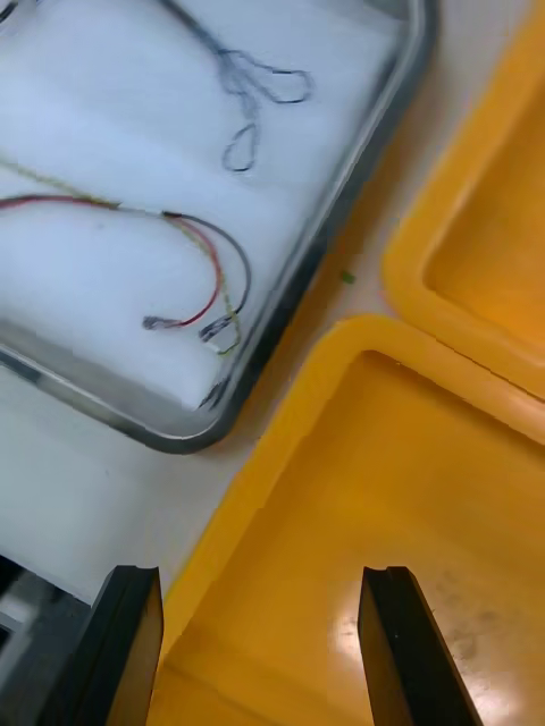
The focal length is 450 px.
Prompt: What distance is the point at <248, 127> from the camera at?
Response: ~225 millimetres.

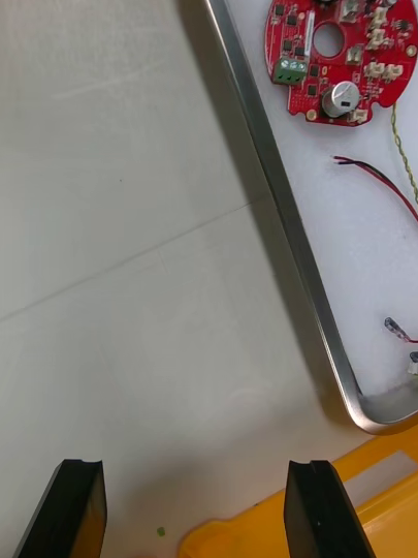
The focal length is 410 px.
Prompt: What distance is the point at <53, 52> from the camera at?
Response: ~207 millimetres.

